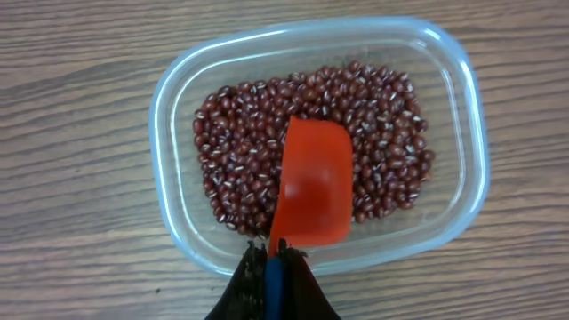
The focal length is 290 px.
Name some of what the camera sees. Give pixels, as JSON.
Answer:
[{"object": "scoop", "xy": [312, 186]}, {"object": "clear tub", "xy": [173, 98]}]

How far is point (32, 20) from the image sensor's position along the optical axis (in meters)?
0.201

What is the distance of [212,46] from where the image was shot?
0.433ft

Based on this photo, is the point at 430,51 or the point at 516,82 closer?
the point at 430,51

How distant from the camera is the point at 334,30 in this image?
0.136m

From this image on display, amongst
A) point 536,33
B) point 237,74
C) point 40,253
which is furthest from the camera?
point 536,33

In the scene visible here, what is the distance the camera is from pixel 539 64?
21.9 cm

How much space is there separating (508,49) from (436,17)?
0.060 m

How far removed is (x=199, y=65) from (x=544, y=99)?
0.830 feet

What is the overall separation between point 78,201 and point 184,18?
0.491 feet

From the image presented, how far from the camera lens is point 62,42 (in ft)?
0.662

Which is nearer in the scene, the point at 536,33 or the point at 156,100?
the point at 156,100

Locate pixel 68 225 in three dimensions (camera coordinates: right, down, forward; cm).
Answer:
(-15.0, 4.7, 20.0)

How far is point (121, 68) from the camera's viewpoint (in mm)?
204

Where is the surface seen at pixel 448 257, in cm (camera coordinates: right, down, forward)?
(12.3, 7.3, 21.3)

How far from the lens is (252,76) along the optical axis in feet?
0.519

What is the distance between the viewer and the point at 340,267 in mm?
198

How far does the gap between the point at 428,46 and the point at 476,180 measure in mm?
70
